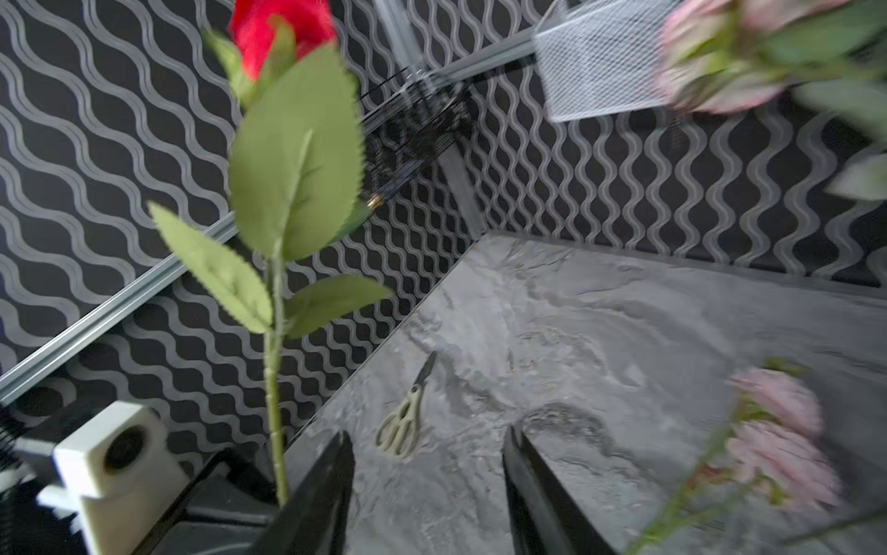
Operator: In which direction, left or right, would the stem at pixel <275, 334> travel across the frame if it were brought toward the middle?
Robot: Right.
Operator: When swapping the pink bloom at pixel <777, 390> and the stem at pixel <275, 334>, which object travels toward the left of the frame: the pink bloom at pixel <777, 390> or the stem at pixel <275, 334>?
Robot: The pink bloom.
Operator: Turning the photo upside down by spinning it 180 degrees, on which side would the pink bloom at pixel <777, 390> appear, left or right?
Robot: Left.
